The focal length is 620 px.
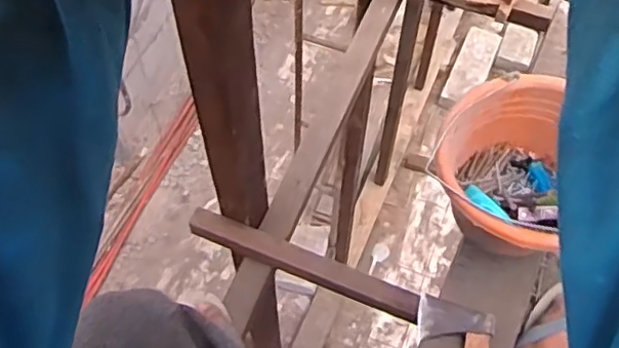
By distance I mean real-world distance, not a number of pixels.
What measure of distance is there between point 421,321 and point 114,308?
460 millimetres

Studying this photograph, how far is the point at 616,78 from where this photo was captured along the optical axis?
217 mm

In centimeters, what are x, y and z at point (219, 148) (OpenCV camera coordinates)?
(-11.5, -3.3, 79.9)

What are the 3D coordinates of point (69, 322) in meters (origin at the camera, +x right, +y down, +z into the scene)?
(-0.110, 0.068, 0.285)

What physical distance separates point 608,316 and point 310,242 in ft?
9.03

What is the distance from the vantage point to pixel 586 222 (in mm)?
245

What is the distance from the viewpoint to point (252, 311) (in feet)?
3.15

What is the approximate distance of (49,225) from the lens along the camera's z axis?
25.4cm

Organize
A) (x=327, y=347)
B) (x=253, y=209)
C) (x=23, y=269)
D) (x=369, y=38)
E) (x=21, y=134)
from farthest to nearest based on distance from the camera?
(x=327, y=347), (x=369, y=38), (x=253, y=209), (x=23, y=269), (x=21, y=134)

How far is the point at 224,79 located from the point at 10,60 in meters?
0.47

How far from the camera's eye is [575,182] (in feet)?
0.80

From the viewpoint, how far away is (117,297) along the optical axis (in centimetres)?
50.4

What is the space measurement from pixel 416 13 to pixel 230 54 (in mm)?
1705

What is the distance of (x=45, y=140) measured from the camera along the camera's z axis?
23.4cm

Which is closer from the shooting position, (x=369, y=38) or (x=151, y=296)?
(x=151, y=296)

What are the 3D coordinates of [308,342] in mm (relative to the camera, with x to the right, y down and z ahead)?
(-3, 744, 2753)

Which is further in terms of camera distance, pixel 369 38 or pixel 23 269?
pixel 369 38

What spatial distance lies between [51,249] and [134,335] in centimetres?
24.3

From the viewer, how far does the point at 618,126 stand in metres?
0.22

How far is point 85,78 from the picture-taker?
23.4cm

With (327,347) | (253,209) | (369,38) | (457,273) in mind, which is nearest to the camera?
(457,273)

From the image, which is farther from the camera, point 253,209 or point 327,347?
point 327,347
